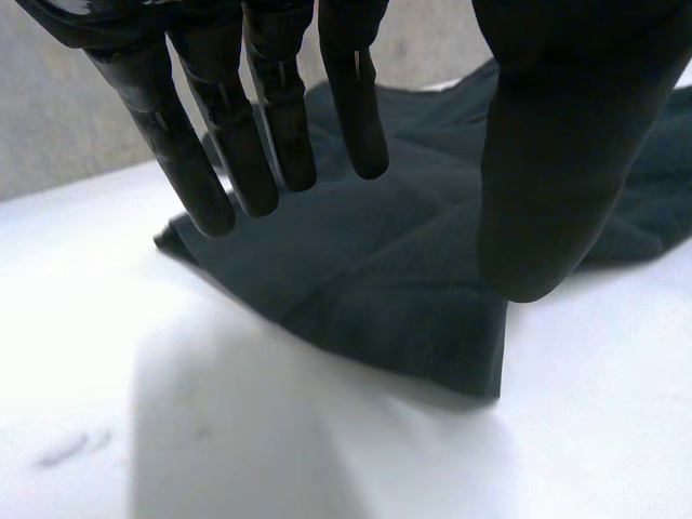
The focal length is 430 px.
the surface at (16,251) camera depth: 46.1 cm
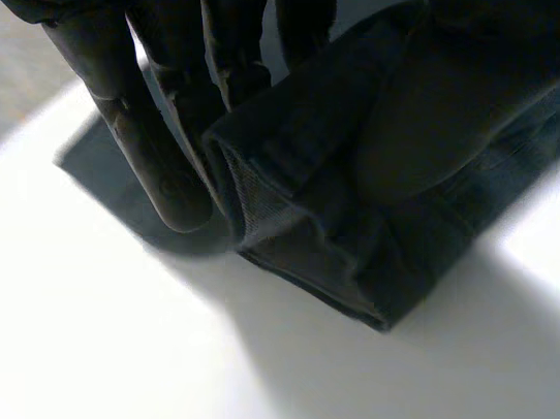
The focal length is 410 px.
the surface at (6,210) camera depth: 50.2 cm
